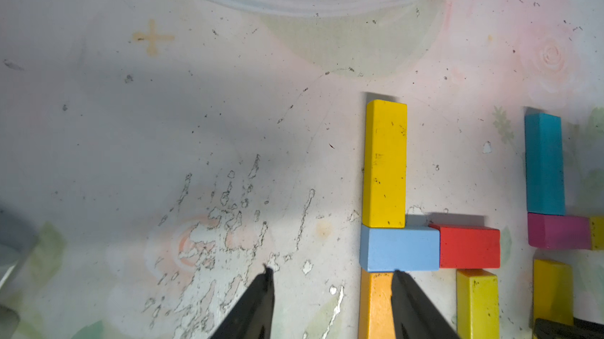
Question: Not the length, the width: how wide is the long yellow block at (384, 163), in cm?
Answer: Approximately 3 centimeters.

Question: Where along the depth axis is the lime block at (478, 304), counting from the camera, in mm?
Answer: Approximately 190 millimeters.

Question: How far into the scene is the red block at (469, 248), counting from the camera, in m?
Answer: Approximately 0.19 meters.

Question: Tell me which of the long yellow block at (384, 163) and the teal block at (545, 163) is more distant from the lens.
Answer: The teal block.

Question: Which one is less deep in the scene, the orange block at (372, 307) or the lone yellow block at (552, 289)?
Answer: The orange block.

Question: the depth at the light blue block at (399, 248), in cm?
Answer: Approximately 18 centimeters.

